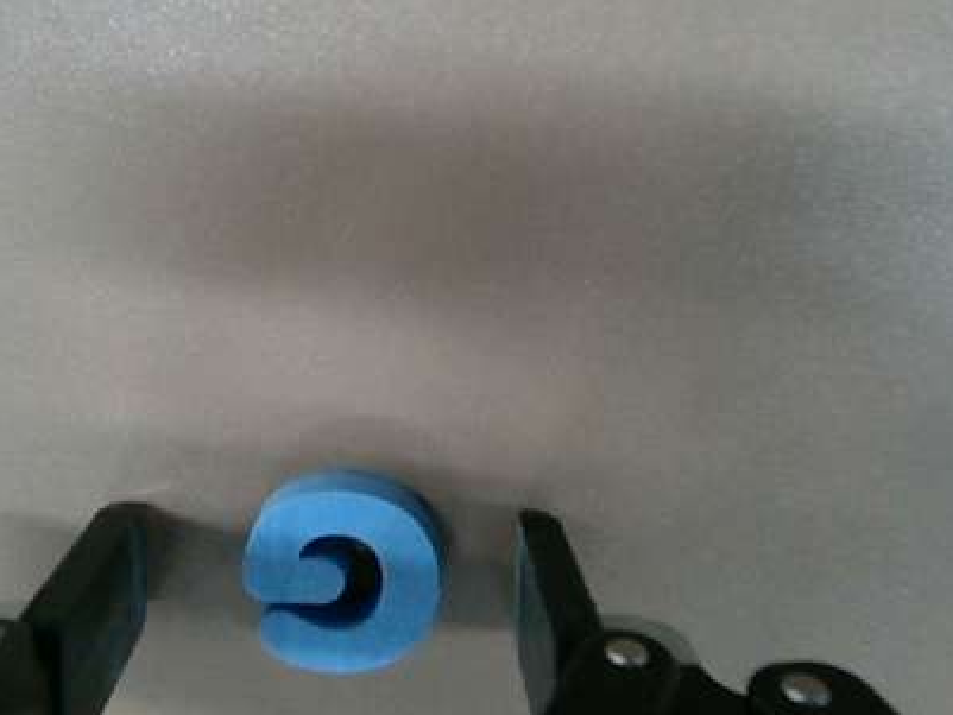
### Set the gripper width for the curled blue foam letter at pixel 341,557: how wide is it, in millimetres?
32 mm

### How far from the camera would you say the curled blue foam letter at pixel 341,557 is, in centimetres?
15.0 cm

